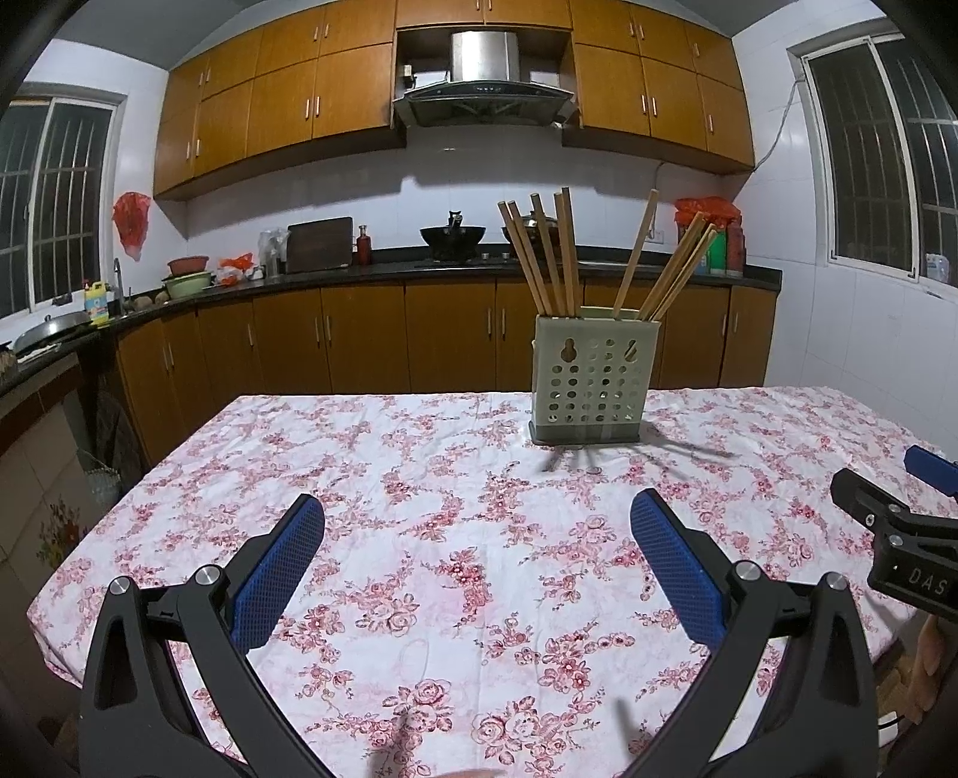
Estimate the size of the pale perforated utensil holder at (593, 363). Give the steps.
Actual span: about 15.6 cm
Edges: (591, 443), (597, 307)
Span in pixels = sqrt((597 - 591)^2 + (443 - 307)^2) = 136 px
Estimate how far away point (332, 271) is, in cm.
166.9
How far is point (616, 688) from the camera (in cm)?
14.3
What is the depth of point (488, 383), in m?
1.648
